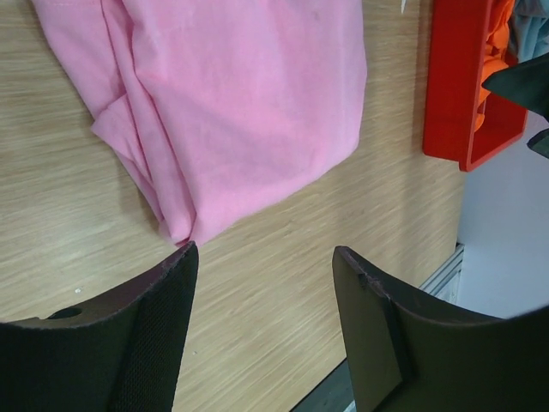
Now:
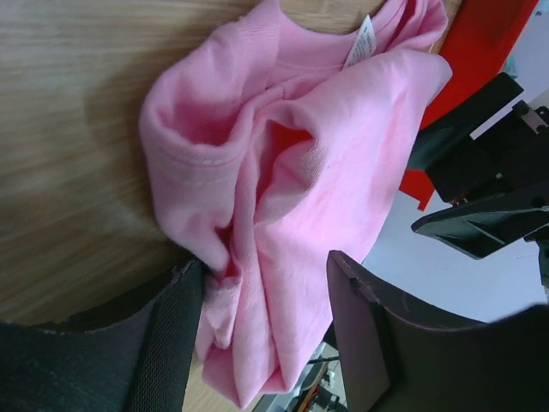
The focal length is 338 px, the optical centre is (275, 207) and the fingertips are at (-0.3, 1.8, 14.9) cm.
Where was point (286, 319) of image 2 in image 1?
[180, 146]
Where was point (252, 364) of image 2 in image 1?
[164, 188]
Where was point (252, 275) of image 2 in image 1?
[141, 107]
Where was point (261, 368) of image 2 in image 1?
[173, 196]
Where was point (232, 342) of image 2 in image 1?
[149, 170]
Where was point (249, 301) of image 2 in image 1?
[143, 128]
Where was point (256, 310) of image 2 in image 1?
[153, 137]
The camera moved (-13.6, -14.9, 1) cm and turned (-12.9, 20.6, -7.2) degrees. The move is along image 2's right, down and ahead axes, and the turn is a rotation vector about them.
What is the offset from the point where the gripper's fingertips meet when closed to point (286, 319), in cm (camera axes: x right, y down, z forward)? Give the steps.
In image 1: (180, 146)
Lens distortion: small
Without the rotation = (180, 146) rotated by (12.9, -20.6, 7.2) degrees = (28, 16)
Shift in y = 16 − 319 = -303 px
Pixels from centre = 16 − 207 = -191 px
Depth = (focal length × move down − pixels from centre × move ahead) / shift = (338 × (-14.9) − (-191) × 1) / (-303) = (-5036.2 − (-191)) / (-303) = -4845.2 / (-303) = 16.0 cm
Right of the camera = (x − centre x) × depth / focal length = (286 − 275) × 16.0 / 338 = 0.5 cm
Down from the camera = (y − centre y) × depth / focal length = (319 − 207) × 16.0 / 338 = 5.3 cm
From the fingertips = (right, down, depth) − fingertips = (0.5, 5.3, 16.0) − (-0.3, 1.8, 14.9) = (0.8, 3.5, 1.1) cm
Would the fingertips close on that exact spot? no
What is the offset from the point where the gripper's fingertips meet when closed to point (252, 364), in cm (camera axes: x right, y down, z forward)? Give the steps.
In image 1: (164, 188)
Lens distortion: small
Without the rotation = (164, 188) rotated by (12.9, -20.6, 7.2) degrees = (3, 68)
Shift in y = 68 − 364 = -296 px
Pixels from centre = 68 − 207 = -139 px
Depth = (focal length × move down − pixels from centre × move ahead) / shift = (338 × (-14.9) − (-139) × 1) / (-296) = (-5036.2 − (-139)) / (-296) = -4897.2 / (-296) = 16.5 cm
Right of the camera = (x − centre x) × depth / focal length = (252 − 275) × 16.5 / 338 = -1.1 cm
Down from the camera = (y − centre y) × depth / focal length = (364 − 207) × 16.5 / 338 = 7.7 cm
From the fingertips = (right, down, depth) − fingertips = (-1.1, 7.7, 16.5) − (-0.3, 1.8, 14.9) = (-0.8, 5.9, 1.6) cm
Would the fingertips close on that exact spot? no
